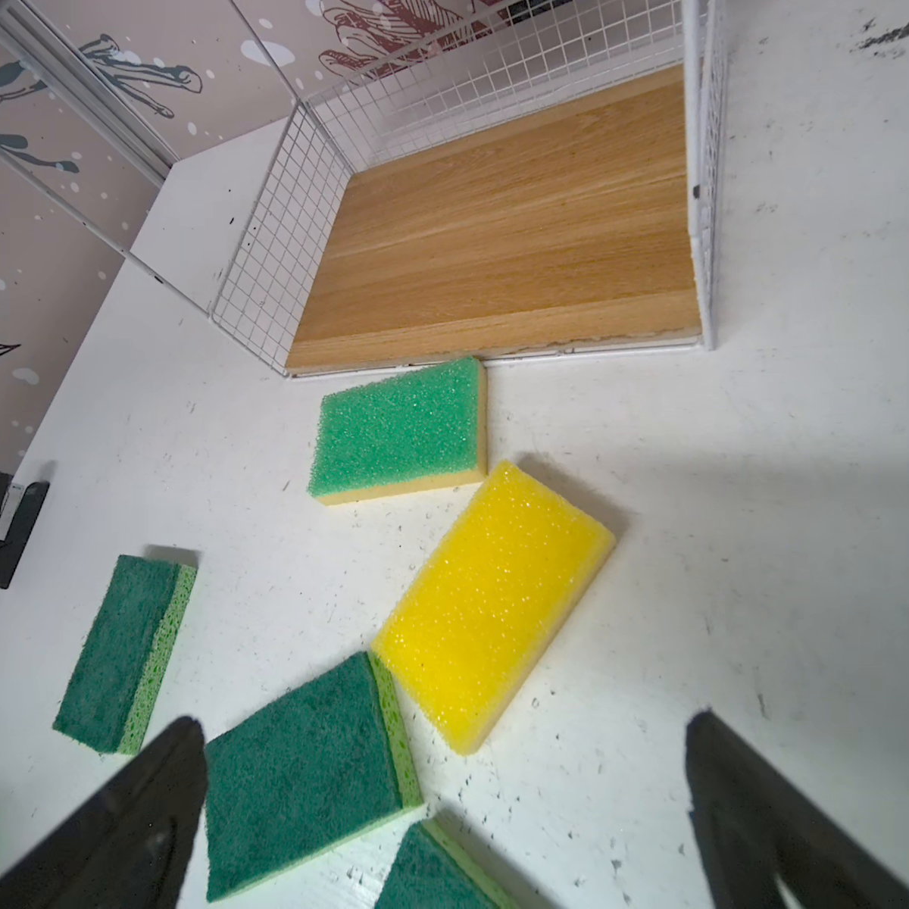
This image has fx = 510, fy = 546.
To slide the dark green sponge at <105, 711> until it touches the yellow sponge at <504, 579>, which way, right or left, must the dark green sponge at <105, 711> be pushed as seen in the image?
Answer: Right.
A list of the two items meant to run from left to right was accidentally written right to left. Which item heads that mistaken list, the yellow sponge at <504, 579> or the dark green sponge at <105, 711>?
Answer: The yellow sponge.
